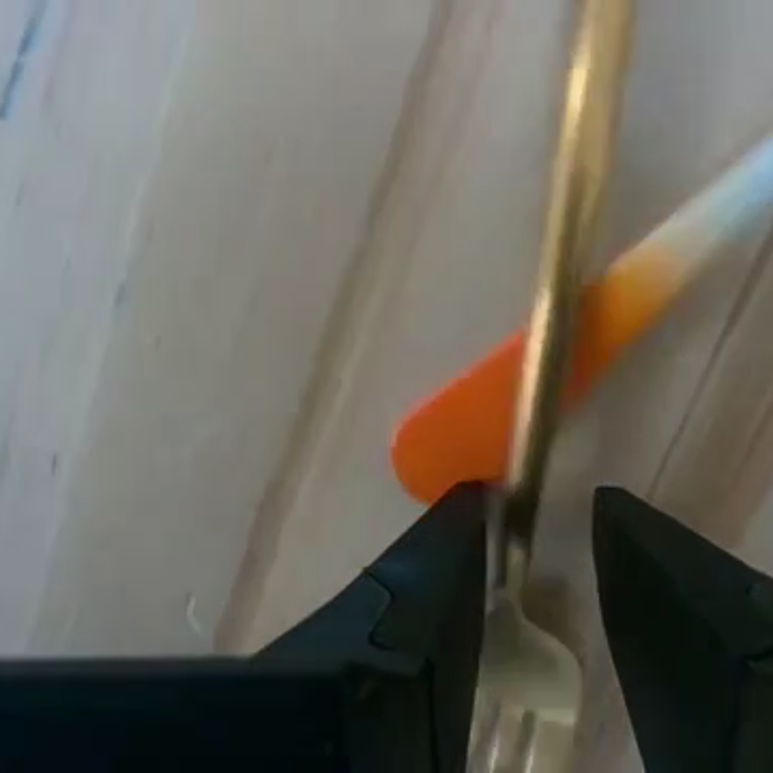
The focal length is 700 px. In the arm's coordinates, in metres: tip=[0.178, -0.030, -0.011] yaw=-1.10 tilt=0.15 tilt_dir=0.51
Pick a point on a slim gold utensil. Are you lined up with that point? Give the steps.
Slim gold utensil: at (561, 323)
Spot straight below the gripper: (540, 514)
Error right in the picture: about 0.002 m
Error up in the picture: about 0.030 m
Picture right, in the arm's axes = (cos(yaw), sin(yaw)) = (cos(-1.10), sin(-1.10)) = (0.454, -0.891)
Picture up, in the arm's axes = (-sin(yaw), cos(yaw)) = (0.891, 0.454)
Move = error right * picture right + error up * picture up = 0.002 * (0.454, -0.891) + 0.030 * (0.891, 0.454) = (0.028, 0.012) m
New position = tip + move = (0.178, -0.030) + (0.028, 0.012) = (0.206, -0.018) m
Length of the move = sqrt(0.028^2 + 0.012^2) = 0.030 m
Lined up (within 0.02 m)? 0.030 >= 0.02, so no
